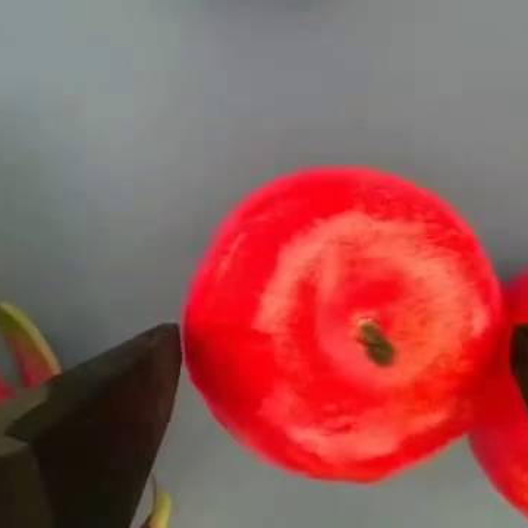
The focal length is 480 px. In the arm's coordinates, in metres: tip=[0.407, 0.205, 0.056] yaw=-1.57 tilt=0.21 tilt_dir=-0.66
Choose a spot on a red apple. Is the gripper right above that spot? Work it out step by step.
Red apple: pixel (342, 323)
Where the gripper would land: (345, 351)
Gap right in the picture ≈ -0.004 m
Gap up in the picture ≈ 0.012 m
Picture right, in the arm's axes = (cos(yaw), sin(yaw)) = (cos(-1.57), sin(-1.57)) = (0.001, -1.000)
Picture up, in the arm's axes = (-sin(yaw), cos(yaw)) = (1.000, 0.001)
Move = gap right · picture right + gap up · picture up = -0.004 · (0.001, -1.000) + 0.012 · (1.000, 0.001) = (0.012, 0.004) m
Target = tip + move = (0.407, 0.205) + (0.012, 0.004) = (0.419, 0.209) m
Distance to move = √(0.012² + 0.004²) = 0.013 m
Lined up (within 0.02 m)? 0.013 < 0.02, so yes
